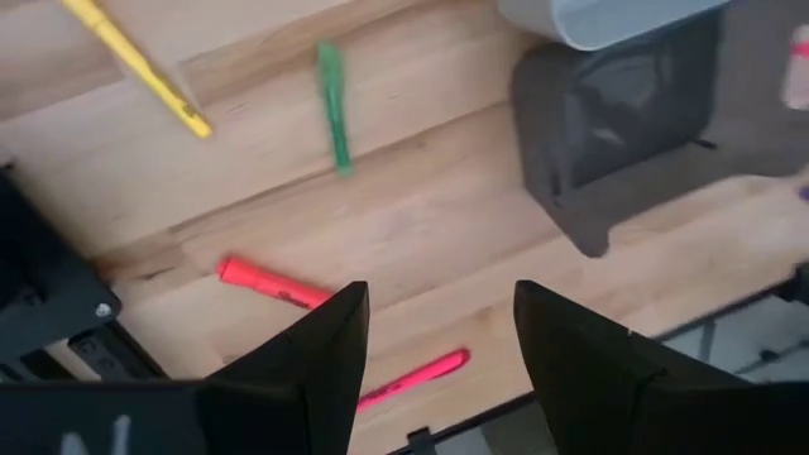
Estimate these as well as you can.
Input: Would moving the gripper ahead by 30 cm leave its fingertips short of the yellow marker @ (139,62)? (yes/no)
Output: no
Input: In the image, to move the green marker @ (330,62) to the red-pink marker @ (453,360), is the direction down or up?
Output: down
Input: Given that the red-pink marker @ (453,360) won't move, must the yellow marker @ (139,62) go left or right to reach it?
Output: right
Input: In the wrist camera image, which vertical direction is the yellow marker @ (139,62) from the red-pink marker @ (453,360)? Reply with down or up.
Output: up
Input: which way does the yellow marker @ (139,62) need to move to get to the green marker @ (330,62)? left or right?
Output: right
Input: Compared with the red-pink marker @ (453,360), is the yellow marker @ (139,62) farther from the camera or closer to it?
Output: closer
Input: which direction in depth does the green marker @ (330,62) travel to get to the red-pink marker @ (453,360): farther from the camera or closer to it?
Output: farther
